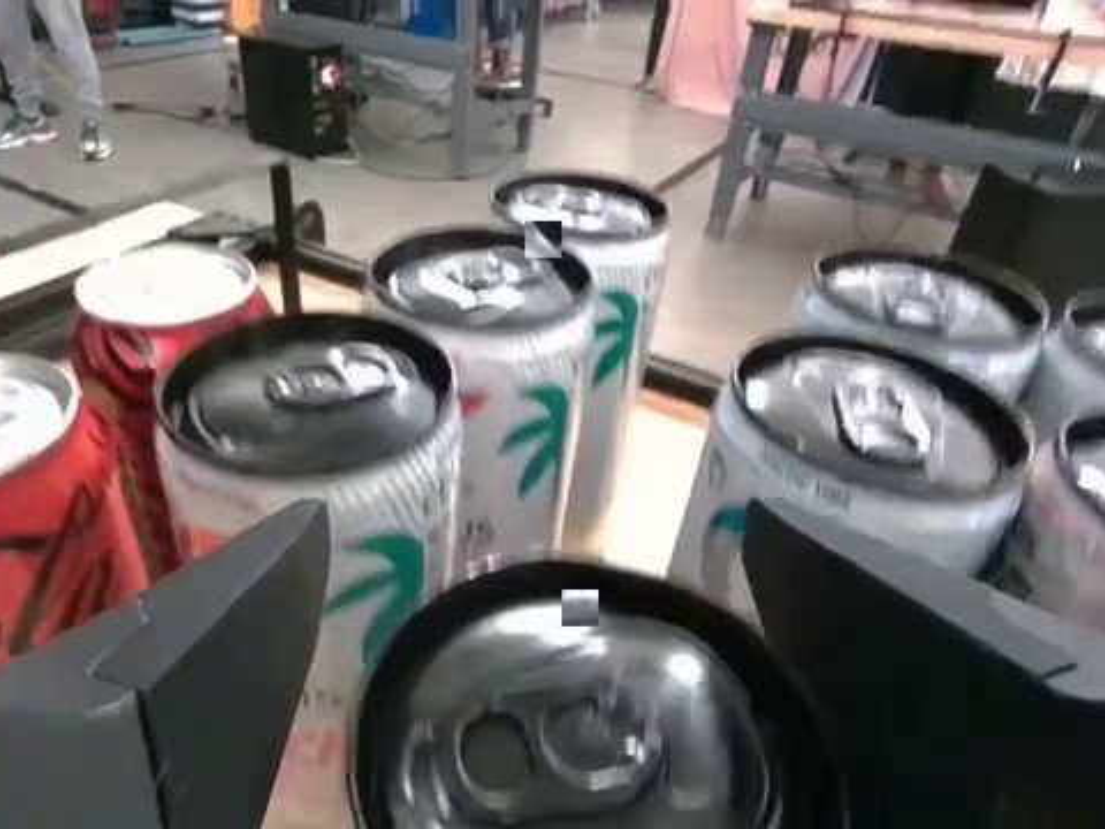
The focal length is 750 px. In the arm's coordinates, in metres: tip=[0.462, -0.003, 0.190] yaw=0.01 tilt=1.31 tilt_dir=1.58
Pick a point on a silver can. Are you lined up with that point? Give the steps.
Silver can: pixel (572, 705)
Going straight down, the gripper lands at: (556, 544)
Gap right in the picture ≈ 0.001 m
Gap up in the picture ≈ -0.026 m
Picture right, in the arm's axes = (cos(yaw), sin(yaw)) = (cos(0.01), sin(0.01)) = (1.000, 0.010)
Picture up, in the arm's axes = (-sin(yaw), cos(yaw)) = (-0.010, 1.000)
Move = gap right × picture right + gap up × picture up = 0.001 × (1.000, 0.010) + (-0.026) × (-0.010, 1.000) = (0.001, -0.026) m
New position = tip + move = (0.462, -0.003) + (0.001, -0.026) = (0.463, -0.029) m
Length of the move = √(0.001² + (-0.026)²) = 0.026 m
Lined up (within 0.02 m)? 0.026 ≥ 0.02, so no
